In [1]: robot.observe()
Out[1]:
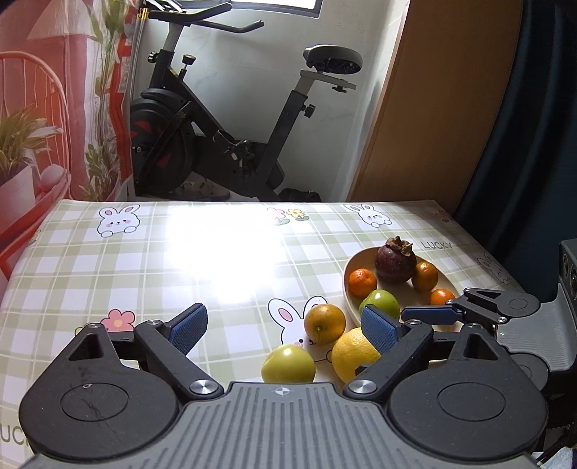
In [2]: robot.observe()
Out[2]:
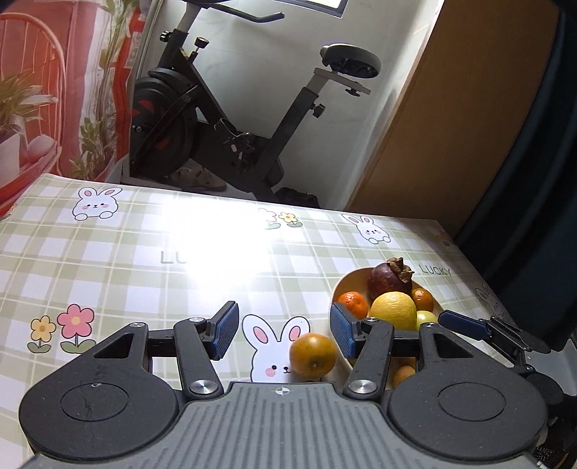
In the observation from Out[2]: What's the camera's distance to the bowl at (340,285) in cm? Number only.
30.7
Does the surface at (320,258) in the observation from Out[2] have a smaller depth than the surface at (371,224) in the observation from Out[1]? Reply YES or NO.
YES
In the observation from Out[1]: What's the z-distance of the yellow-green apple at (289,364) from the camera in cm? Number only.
20.6
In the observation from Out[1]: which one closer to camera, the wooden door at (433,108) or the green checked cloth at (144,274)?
green checked cloth
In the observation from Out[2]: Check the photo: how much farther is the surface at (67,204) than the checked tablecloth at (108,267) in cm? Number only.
4.1
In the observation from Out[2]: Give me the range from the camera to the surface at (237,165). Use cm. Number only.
105.8
